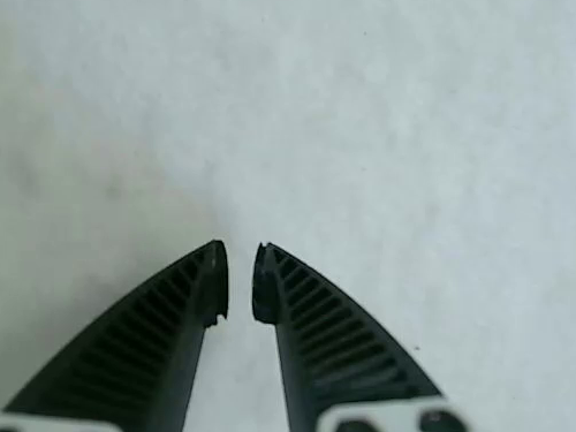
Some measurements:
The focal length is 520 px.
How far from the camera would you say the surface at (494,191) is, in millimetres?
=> 183 millimetres.
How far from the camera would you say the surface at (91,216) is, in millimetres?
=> 148 millimetres.
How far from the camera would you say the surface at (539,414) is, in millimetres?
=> 189 millimetres.
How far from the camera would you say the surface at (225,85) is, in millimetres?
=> 160 millimetres.
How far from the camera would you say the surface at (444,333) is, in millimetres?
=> 178 millimetres.
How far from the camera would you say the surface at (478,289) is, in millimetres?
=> 182 millimetres.
